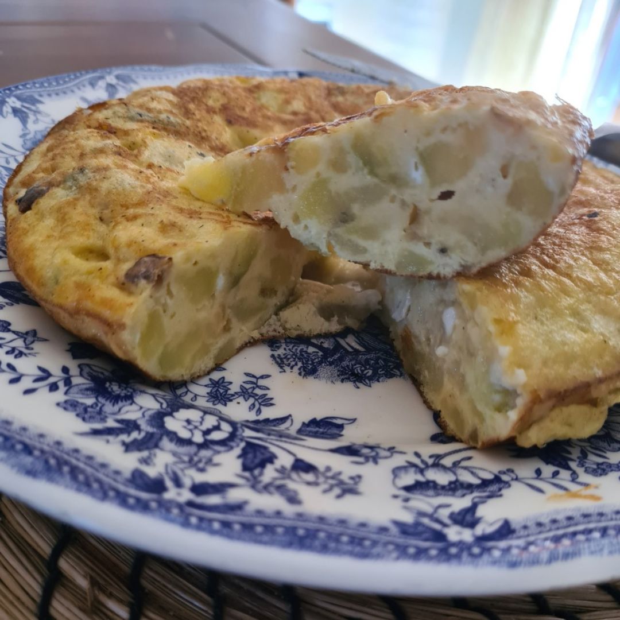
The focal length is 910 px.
The cut omelette slice at 413,179: how long? Use mm.
95 mm

How far into the scene is the cut omelette slice at 413,179, counting from the camera? Use mm.
217 mm

